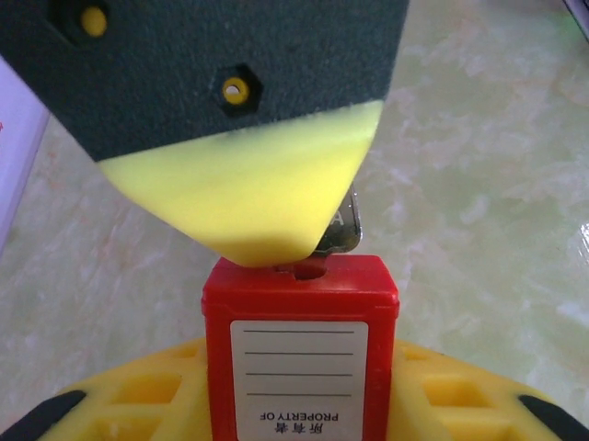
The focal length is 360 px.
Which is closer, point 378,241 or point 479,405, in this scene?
point 479,405

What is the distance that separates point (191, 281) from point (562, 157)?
31.9 centimetres

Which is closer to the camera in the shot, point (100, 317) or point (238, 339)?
point (238, 339)

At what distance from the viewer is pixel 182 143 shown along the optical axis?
4.3 cm

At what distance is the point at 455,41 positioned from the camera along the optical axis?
0.33 meters

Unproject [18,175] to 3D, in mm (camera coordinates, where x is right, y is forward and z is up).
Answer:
(-450, 584, 74)

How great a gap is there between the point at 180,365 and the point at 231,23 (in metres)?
0.06

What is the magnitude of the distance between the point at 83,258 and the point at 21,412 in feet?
0.54

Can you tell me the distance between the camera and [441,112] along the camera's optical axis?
30.9cm

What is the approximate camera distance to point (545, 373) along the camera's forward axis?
210mm

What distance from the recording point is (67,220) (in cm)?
47.1

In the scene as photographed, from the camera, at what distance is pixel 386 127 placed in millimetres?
325

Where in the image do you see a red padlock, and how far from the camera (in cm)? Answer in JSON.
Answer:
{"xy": [300, 294], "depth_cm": 6.9}

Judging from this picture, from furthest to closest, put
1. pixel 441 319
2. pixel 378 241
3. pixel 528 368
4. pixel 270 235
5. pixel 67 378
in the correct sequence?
pixel 67 378 > pixel 378 241 > pixel 441 319 > pixel 528 368 > pixel 270 235

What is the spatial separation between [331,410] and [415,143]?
0.890 ft

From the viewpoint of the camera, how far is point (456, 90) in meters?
0.31

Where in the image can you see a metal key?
(342, 231)

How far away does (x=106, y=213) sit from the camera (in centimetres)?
44.2

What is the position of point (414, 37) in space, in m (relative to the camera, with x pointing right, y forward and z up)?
(0.119, 0.355, 0.181)
